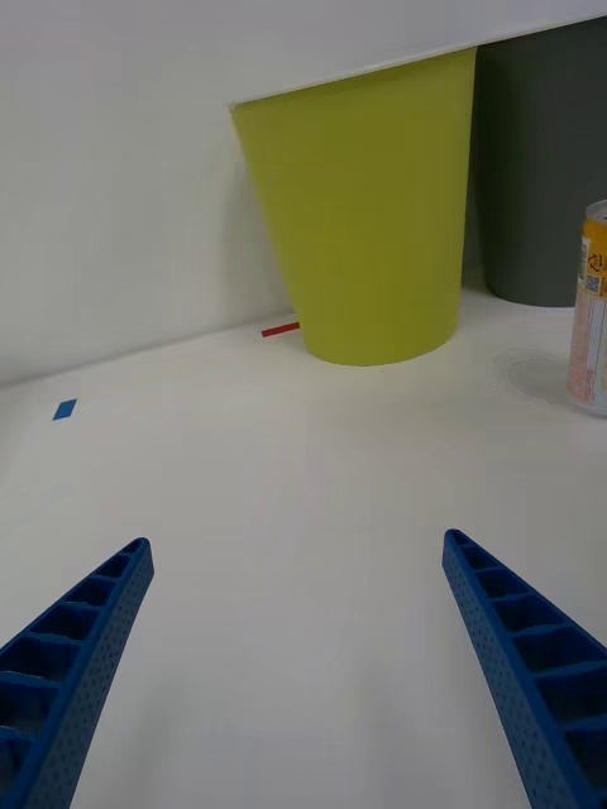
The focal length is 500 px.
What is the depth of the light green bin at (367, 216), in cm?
40.2
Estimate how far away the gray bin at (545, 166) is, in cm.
41.5
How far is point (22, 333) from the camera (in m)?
0.57
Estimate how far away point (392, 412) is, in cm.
38.9
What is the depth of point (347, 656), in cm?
21.8
